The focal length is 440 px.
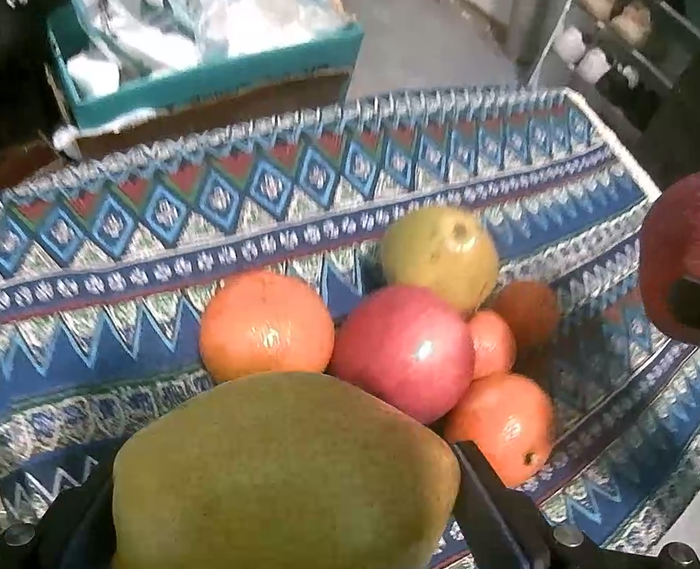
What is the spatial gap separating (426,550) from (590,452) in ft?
0.758

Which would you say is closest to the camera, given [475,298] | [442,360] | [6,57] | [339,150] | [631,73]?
[442,360]

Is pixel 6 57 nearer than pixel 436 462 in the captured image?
No

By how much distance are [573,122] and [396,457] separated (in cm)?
47.7

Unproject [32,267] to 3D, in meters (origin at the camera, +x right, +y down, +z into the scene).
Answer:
(-0.183, -0.014, 0.209)

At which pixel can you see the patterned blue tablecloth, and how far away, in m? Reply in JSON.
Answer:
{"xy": [122, 300], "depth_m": 0.229}

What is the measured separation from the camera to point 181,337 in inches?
9.15

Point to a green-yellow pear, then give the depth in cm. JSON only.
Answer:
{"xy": [284, 512], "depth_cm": 6.6}

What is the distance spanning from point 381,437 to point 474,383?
15.0 centimetres

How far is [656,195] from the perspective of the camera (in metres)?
0.397

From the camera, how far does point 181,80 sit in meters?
0.387

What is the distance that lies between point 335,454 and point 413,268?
169mm

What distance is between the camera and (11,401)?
17.0 cm

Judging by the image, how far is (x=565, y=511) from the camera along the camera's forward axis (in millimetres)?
220

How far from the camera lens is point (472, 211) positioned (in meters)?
0.346

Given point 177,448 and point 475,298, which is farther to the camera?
point 475,298

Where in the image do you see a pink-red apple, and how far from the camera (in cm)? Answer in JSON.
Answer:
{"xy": [403, 352], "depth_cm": 19.4}

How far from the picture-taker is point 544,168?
39.6cm

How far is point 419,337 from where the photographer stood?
197mm

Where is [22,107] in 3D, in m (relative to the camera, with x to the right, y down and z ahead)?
(-0.519, -0.310, 0.535)
